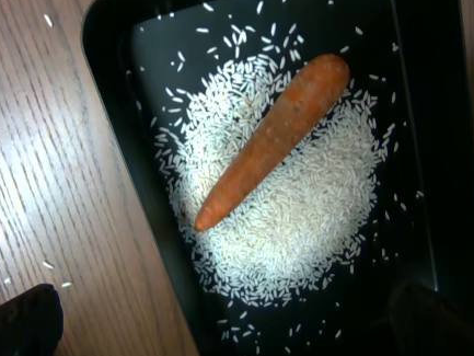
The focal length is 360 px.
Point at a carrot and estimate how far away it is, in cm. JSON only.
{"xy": [276, 137], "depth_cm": 19.9}
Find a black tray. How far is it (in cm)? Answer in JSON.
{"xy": [117, 110], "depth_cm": 19.1}
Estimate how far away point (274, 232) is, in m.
0.24
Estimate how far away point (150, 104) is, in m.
0.21
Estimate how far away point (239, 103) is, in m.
0.22
